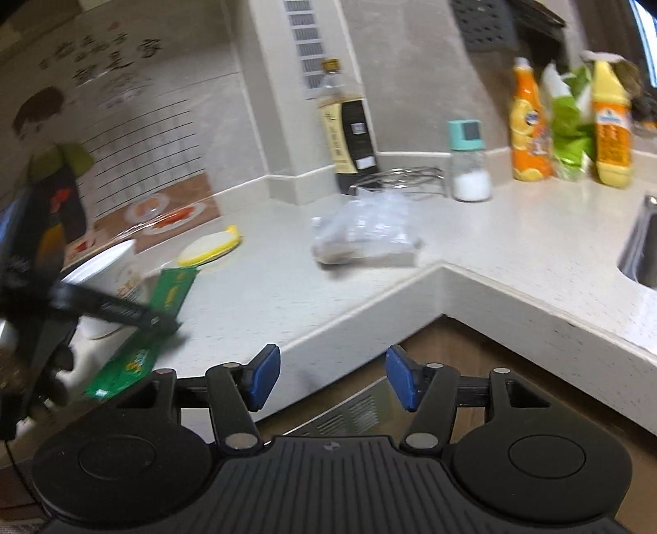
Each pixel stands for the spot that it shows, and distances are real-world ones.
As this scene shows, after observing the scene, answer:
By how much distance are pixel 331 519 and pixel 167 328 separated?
0.24 meters

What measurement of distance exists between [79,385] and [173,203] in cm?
53.1

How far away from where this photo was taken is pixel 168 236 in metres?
0.65

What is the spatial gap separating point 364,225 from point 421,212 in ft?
0.58

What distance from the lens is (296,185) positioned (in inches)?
22.59

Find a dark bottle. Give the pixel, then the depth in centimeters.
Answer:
(353, 140), 50.6 centimeters

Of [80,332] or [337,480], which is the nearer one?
[337,480]

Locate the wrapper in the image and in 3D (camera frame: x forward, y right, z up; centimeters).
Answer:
[173,292], at (34.1, -19.5, -1.7)

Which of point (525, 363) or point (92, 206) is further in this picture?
point (92, 206)

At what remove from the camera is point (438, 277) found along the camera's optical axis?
257 millimetres

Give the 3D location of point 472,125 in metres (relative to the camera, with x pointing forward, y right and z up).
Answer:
(0.345, 0.189, 0.206)

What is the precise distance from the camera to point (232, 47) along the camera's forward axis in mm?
571

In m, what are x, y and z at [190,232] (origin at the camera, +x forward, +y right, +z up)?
(0.648, -0.327, 0.105)

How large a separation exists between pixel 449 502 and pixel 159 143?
2.540ft

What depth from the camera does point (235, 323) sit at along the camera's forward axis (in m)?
0.26

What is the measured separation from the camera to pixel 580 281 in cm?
18.2

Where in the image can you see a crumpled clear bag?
(361, 234)

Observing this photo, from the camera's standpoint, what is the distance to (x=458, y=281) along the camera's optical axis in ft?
0.80

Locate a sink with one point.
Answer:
(641, 247)

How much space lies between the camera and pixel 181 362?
22.1cm

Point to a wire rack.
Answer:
(403, 177)

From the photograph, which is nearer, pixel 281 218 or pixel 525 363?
pixel 525 363

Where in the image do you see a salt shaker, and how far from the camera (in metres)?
(470,164), 0.373 metres
